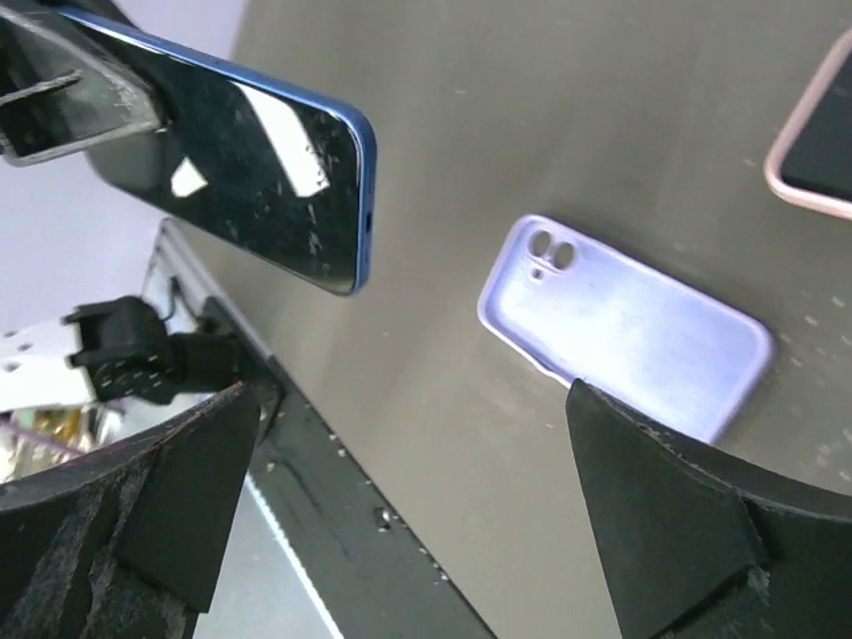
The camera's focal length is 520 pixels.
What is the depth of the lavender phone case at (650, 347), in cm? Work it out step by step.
Real span ≈ 15.3 cm
Opposite edges: (493, 269), (746, 395)
Apparent span = sqrt((746 - 493)^2 + (395 - 269)^2) = 283 px
Distance = focal length * real span / apparent span = 520 * 15.3 / 283 = 28.1 cm
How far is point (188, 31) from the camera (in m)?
0.640
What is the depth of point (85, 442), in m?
0.867
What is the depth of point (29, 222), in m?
0.656
